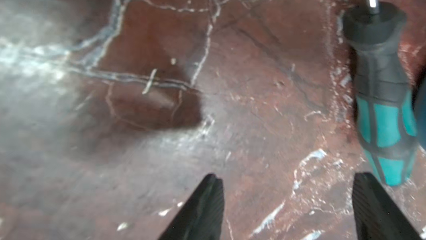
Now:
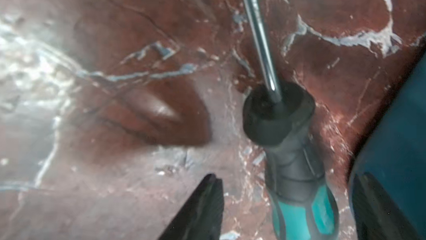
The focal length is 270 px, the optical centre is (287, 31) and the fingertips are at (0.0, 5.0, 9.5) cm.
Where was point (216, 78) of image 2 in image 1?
[319, 0]
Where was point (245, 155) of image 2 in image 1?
[335, 75]
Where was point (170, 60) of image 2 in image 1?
out of view
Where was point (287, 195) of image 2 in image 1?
[383, 96]
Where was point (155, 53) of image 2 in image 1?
out of view
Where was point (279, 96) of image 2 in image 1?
[376, 9]
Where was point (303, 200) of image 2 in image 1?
[396, 101]
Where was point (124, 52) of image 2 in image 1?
out of view
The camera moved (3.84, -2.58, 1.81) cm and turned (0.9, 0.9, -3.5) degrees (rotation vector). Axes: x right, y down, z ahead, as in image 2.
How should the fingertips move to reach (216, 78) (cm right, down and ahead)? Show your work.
In image 1: (319, 0)
Lens distortion: small
Corrected for the turn = (319, 0) rotated by (-0.9, -0.9, 3.5) degrees = (316, 6)
Disparity in x = 316 - 216 = 100 px
Pixels from centre = 316 - 287 = 29 px
Depth = (focal length * move right - pixels from centre * move ahead) / disparity = (270 * 3.84 - 29 * 1.81) / 100 = (1036.8 - 52.49) / 100 = 984.31 / 100 = 9.8 cm
Right of the camera = (x - centre x) * depth / focal length = (216 - 287) * 9.8 / 270 = -2.6 cm
Down from the camera = (y - centre y) * depth / focal length = (78 - 31) * 9.8 / 270 = 1.7 cm
Offset = (right, down, depth) - fingertips = (-2.6, 1.7, 9.8) - (0.0, 5.0, 9.5) = (-2.6, -3.3, 0.3) cm
Would the fingertips close on that exact spot? no
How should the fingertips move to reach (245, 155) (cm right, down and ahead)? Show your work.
In image 1: (335, 75)
Lens distortion: small
Corrected for the turn = (335, 75) rotated by (-0.9, -0.9, 3.5) degrees = (328, 82)
Disparity in x = 328 - 245 = 83 px
Pixels from centre = 328 - 287 = 41 px
Depth = (focal length * move right - pixels from centre * move ahead) / disparity = (270 * 3.84 - 41 * 1.81) / 83 = (1036.8 - 74.21) / 83 = 962.59 / 83 = 11.6 cm
Right of the camera: about -1.8 cm
Down from the camera: about 5.0 cm
Offset = (right, down, depth) - fingertips = (-1.8, 5.0, 11.6) - (0.0, 5.0, 9.5) = (-1.8, 0.0, 2.1) cm
Would the fingertips close on that exact spot? no
